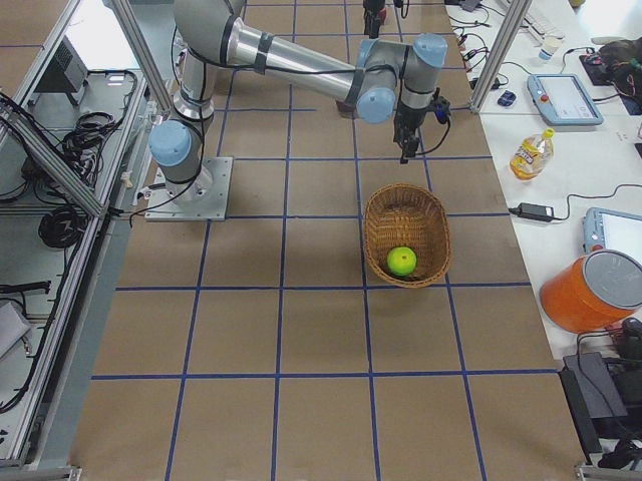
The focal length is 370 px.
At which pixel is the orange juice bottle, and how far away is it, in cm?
(532, 154), 126.1 cm
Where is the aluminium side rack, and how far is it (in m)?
(71, 129), 2.259 m
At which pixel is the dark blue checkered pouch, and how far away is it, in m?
(507, 98), 1.528 m
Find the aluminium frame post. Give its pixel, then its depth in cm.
(515, 19), 110.2 cm
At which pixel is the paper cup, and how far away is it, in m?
(551, 43), 1.626 m
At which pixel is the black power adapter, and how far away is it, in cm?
(524, 209), 126.1 cm
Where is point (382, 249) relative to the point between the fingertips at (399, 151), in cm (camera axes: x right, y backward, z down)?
-4.4, -3.2, 28.3
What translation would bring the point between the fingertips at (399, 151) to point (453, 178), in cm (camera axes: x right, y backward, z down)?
22.3, -18.2, 5.1
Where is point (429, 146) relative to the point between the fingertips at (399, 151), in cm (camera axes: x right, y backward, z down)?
16.0, -24.7, -7.3
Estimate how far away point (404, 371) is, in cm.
94.9
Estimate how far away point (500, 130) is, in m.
1.463
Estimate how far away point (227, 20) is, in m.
0.710
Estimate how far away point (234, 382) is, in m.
0.937
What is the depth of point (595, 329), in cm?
105.4
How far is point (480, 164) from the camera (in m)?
1.279
